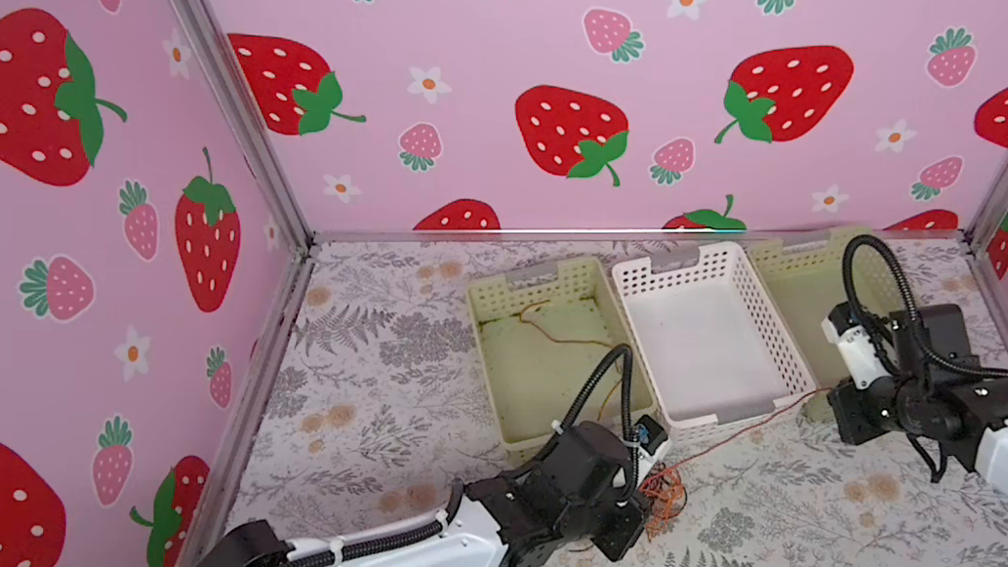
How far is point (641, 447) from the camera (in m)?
0.742
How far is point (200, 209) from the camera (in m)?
0.981
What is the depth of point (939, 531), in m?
0.905
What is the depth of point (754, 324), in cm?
108.8
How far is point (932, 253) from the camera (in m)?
1.221
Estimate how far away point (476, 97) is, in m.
1.071
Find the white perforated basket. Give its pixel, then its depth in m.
(705, 346), 1.066 m
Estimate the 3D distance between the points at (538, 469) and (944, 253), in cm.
88.3
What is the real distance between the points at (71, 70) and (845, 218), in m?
1.106
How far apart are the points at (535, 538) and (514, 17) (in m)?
0.689
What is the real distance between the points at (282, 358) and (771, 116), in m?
0.832
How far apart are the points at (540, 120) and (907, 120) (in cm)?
57.1
